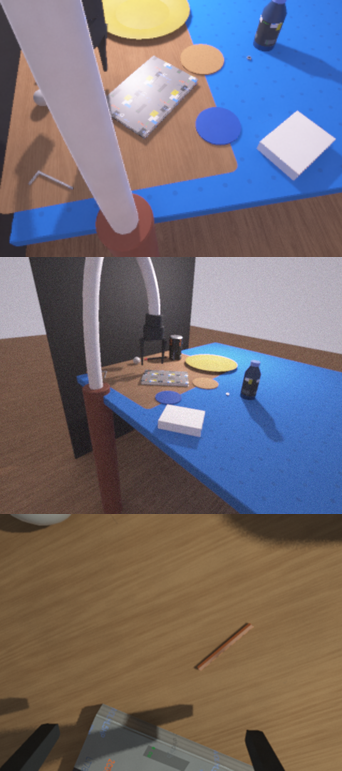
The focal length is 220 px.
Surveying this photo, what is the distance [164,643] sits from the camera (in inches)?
4.70

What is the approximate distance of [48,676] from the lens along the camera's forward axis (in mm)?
130

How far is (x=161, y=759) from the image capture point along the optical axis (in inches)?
5.13

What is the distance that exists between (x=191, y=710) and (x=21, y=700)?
0.342ft

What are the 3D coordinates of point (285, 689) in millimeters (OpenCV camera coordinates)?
(66, 27, 124)

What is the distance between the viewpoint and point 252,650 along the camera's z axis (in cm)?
11.8

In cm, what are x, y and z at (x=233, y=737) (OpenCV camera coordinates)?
(3.9, 5.9, 13.6)

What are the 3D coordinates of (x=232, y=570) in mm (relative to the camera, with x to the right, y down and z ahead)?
(30, -35, 106)

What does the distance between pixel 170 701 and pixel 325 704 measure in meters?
0.09

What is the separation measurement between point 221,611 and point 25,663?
0.376ft

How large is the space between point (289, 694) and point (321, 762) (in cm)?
5.7

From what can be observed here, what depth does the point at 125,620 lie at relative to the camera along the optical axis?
4.59 inches

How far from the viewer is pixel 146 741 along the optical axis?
127mm

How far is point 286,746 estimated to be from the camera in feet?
0.45

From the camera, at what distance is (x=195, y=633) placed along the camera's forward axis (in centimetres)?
11.7

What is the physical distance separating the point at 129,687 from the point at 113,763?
48 mm

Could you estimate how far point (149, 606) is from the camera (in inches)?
4.48
